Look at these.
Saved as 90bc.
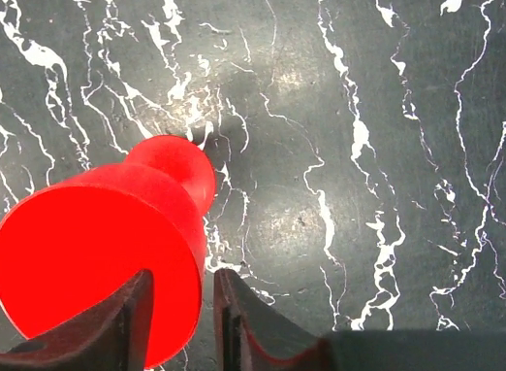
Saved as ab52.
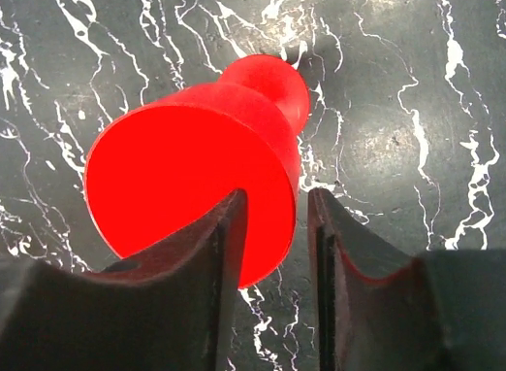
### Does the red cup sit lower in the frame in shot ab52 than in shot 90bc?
no

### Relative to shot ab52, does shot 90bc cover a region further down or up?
up

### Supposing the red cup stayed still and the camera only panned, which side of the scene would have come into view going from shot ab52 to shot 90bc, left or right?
right

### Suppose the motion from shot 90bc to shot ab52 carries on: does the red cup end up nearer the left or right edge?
right

